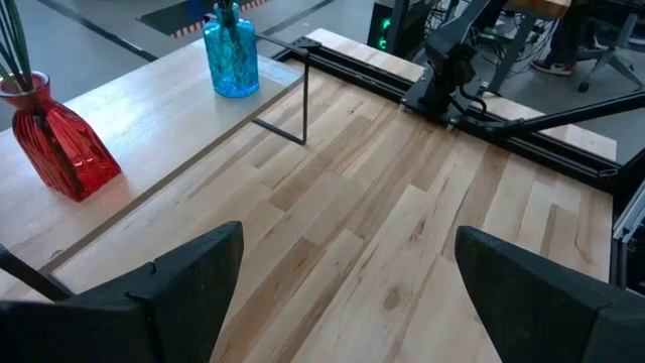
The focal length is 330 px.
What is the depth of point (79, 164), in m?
0.30
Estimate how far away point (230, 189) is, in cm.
52.8
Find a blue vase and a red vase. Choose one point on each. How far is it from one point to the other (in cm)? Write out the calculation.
Blue vase: at (229, 30), depth ≈ 39.0 cm
Red vase: at (75, 164), depth ≈ 30.0 cm
Gap across the image ≈ 20.3 cm
Depth gap = 39.0 − 30.0 = 9.0 cm
Straight-line distance = √(gap across the image² + depth gap²) = √(20.3² + 9.0²) = 22.2 cm
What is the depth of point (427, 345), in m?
0.40
